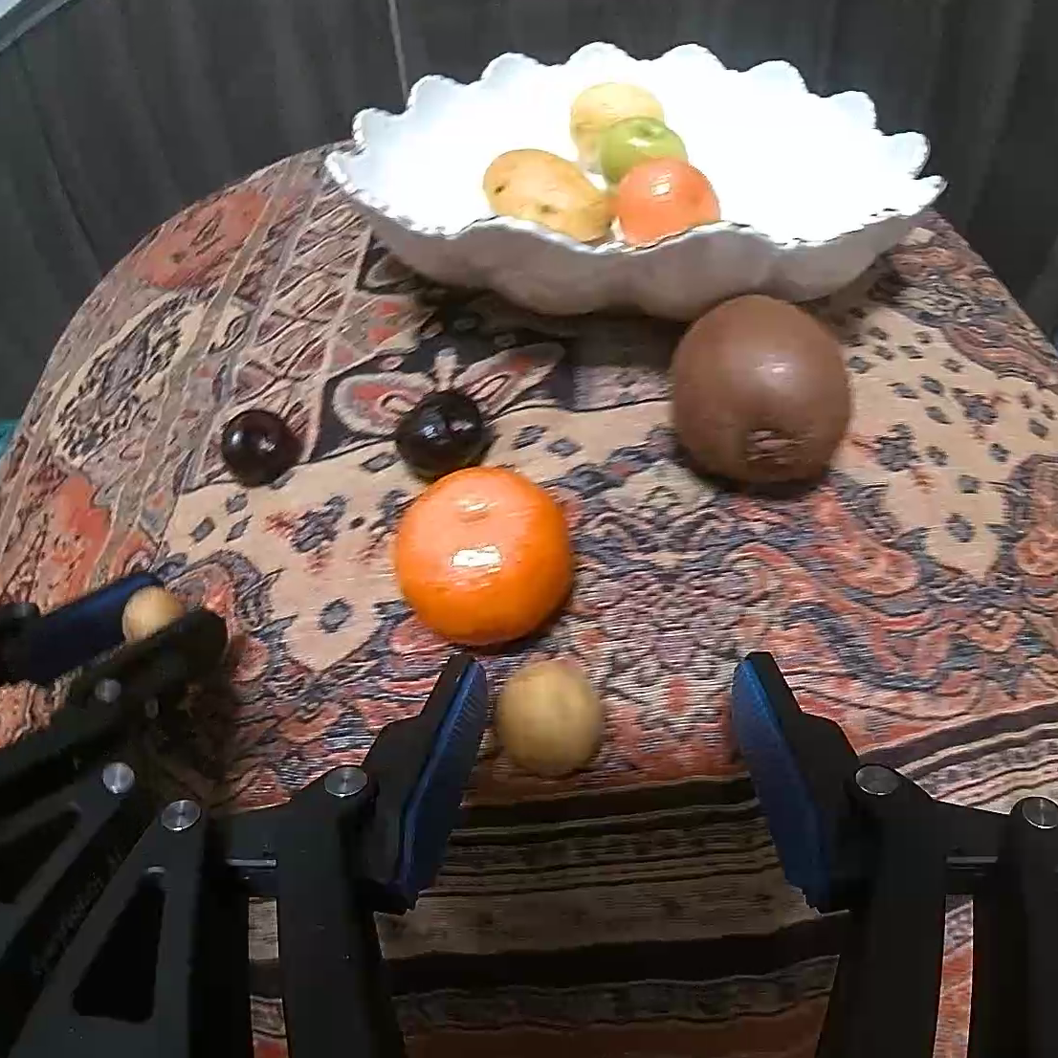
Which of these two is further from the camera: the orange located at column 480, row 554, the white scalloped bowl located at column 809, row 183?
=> the white scalloped bowl
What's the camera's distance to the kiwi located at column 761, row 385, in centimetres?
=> 15.2 centimetres
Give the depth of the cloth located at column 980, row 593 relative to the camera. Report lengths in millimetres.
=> 157 millimetres
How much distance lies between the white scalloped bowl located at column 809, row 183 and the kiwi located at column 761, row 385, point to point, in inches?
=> 8.0 inches
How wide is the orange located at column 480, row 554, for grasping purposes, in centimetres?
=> 4.3 centimetres
